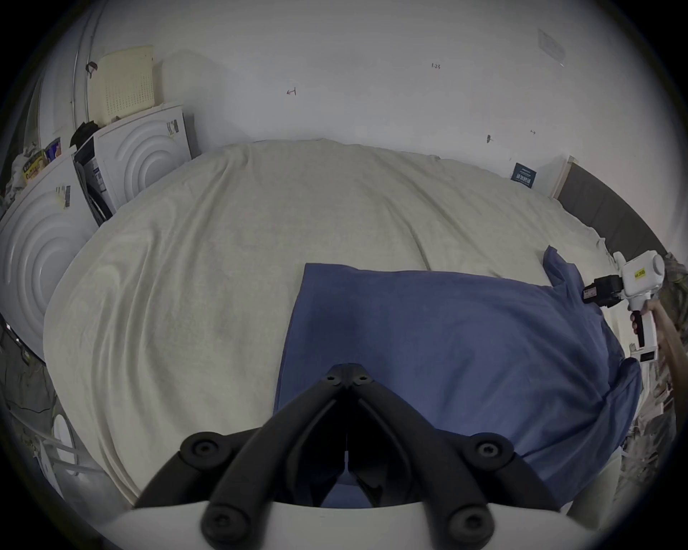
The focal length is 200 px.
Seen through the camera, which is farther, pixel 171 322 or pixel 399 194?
pixel 399 194

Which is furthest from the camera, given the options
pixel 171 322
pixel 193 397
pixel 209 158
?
pixel 209 158

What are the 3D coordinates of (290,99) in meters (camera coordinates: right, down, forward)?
(-0.255, -0.830, 0.706)

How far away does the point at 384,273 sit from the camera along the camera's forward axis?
0.238 metres

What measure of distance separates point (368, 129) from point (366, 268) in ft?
2.847

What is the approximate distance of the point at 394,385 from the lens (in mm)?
153

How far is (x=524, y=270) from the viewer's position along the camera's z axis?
0.273 meters

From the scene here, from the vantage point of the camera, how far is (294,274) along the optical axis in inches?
9.15

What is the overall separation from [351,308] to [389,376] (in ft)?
0.239

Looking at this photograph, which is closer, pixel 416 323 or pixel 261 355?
pixel 261 355

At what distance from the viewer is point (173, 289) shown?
0.665 feet

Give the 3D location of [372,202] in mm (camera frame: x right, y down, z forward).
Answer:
(52, -134, 358)

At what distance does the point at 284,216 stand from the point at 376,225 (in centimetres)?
14.8

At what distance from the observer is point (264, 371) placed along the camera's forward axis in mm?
157

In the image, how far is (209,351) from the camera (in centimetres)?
16.2

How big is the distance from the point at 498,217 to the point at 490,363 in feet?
1.319

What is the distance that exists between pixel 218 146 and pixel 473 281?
133.9 cm

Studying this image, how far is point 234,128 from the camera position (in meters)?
0.807

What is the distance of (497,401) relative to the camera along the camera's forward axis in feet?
0.448

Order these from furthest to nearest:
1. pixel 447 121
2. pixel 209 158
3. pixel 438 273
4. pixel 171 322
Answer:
pixel 447 121, pixel 209 158, pixel 438 273, pixel 171 322

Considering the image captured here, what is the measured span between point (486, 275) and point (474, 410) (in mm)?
189

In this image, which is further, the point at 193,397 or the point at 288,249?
the point at 288,249

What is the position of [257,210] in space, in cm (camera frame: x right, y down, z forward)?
(-15.1, -11.4, 32.5)
